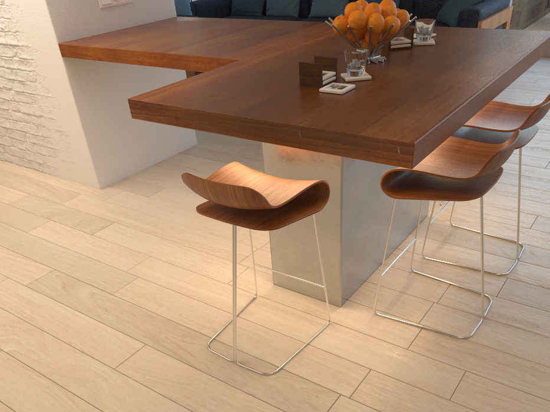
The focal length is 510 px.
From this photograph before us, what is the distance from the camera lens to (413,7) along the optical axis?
648 cm

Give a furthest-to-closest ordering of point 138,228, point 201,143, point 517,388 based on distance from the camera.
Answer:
1. point 201,143
2. point 138,228
3. point 517,388

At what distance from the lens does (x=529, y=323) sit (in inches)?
81.9

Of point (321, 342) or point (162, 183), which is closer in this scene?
point (321, 342)

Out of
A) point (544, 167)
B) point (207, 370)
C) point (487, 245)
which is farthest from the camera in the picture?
point (544, 167)

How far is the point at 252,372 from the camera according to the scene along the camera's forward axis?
193 cm

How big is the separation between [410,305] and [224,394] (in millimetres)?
935

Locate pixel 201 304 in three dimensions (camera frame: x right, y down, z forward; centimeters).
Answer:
(-35, 46, 236)

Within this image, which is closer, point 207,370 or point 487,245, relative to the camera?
point 207,370

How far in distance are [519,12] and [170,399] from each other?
621cm

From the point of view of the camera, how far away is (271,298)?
7.77ft

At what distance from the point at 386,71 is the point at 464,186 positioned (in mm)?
560

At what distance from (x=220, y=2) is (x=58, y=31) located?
4.74m

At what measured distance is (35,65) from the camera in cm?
349

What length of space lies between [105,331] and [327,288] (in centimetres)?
100

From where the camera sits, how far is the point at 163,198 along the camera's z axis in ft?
11.4

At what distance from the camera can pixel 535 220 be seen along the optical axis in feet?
9.42

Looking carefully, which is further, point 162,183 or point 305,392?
point 162,183

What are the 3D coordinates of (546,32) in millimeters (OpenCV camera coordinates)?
(1285, -804, 2607)

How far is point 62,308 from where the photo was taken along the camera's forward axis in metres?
2.41

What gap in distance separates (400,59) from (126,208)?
1.92 m

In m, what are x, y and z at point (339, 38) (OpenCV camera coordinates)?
(0.33, -0.84, 2.82)

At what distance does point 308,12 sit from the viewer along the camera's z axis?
7293 mm
